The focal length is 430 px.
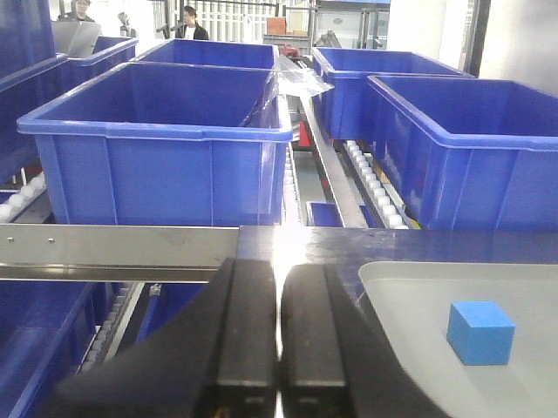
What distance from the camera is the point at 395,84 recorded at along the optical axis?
0.964 metres

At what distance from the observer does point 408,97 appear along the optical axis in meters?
0.975

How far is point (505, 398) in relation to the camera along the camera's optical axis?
0.302 meters

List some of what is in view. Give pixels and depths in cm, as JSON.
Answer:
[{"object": "shelf", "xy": [114, 248], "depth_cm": 61.6}]

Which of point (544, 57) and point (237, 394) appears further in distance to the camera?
point (544, 57)

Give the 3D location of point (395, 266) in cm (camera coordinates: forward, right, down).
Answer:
(45.4, 13.3, 8.0)

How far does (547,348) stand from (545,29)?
3.316 ft

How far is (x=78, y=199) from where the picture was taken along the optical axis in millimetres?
592

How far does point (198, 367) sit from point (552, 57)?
1265 millimetres

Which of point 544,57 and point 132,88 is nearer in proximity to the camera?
point 132,88

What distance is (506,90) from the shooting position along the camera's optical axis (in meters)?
0.967

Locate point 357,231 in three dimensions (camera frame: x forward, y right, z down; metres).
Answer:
(0.583, 0.121, 0.056)

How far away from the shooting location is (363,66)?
4.445 feet

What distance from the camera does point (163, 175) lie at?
0.577 metres

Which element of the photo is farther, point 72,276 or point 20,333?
point 20,333

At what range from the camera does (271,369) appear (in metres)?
0.076

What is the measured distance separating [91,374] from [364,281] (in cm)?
40.2

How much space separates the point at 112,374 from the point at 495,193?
2.080ft
